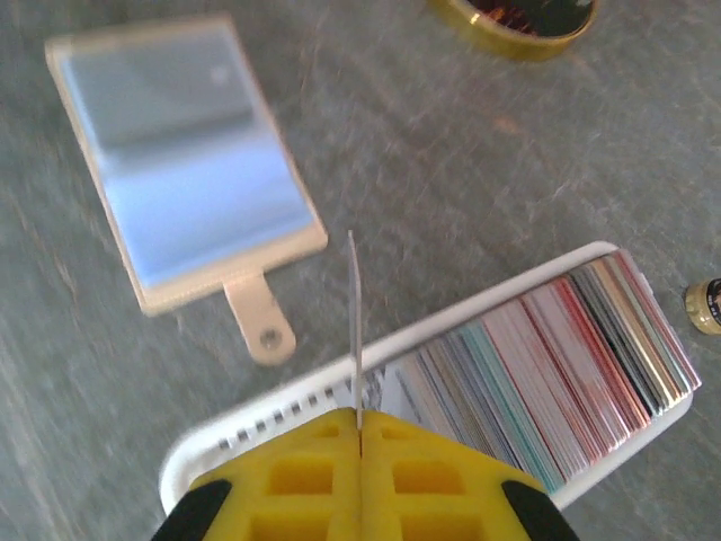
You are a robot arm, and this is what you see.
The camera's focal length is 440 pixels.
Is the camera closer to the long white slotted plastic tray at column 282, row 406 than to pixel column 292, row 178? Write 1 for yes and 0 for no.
1
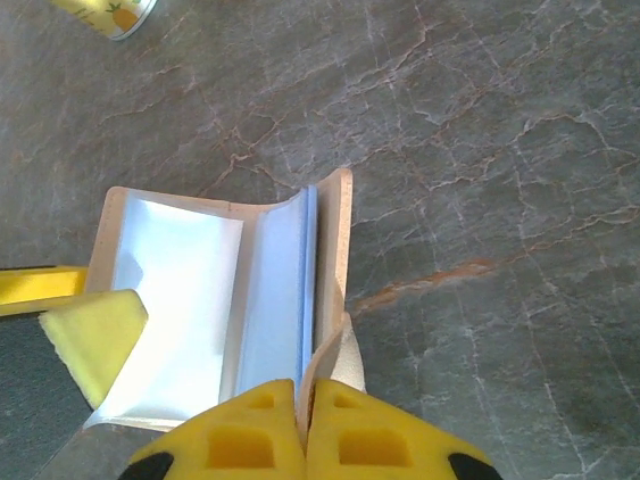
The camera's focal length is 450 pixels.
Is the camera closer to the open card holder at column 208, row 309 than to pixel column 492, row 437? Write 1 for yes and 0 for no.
0
